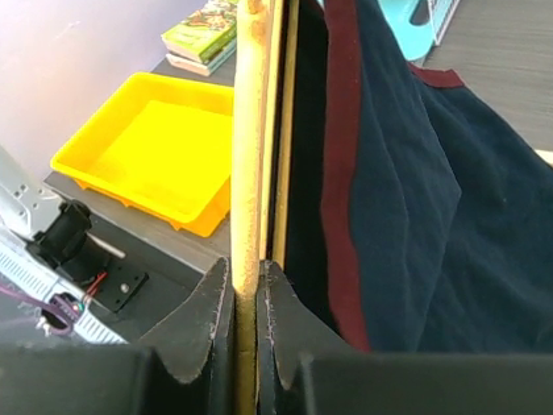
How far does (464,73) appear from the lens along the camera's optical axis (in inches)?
29.92

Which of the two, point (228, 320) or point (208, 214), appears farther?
point (208, 214)

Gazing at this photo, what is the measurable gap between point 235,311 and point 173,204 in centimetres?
70.1

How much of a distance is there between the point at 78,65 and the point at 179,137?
0.903 feet

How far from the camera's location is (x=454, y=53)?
0.79 metres

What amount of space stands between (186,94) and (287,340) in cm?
87.8

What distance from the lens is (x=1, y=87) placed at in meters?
0.88

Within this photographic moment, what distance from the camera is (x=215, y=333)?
87mm

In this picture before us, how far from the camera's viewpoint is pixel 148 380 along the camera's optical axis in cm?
4.1

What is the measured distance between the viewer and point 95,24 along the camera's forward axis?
38.57 inches

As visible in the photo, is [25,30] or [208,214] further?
[25,30]

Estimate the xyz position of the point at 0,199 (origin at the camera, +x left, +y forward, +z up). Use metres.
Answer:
(0.316, 0.575, 0.009)

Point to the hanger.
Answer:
(252,81)

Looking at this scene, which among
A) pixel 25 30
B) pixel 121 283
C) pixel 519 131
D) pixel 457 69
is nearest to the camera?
pixel 519 131

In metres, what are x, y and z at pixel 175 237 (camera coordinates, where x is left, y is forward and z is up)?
(0.149, 0.759, -0.045)

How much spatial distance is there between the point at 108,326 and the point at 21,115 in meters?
0.47

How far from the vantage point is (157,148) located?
2.952ft

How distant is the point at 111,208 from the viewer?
2.795ft
